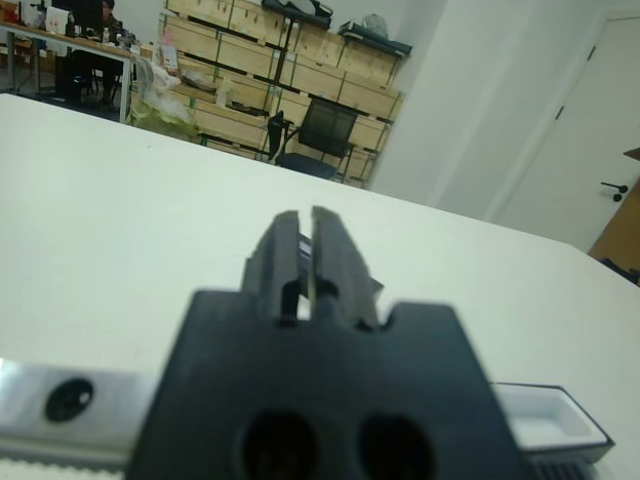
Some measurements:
Checking: how far is the spot at 472,11 from my camera right now? No need to be exact. -> 240 cm.
Please tell me the depth of the spot at 103,40 as seen from the camera. No need to be exact. -> 314 cm.
Estimate, in the real 3D scene, the distance from the box located at 552,418 to the spot at 508,168. No need to be exact. -> 314 cm.
Where in the image do you see the seated person, and how far from the camera (in cm)? -> 110,17, 323 cm
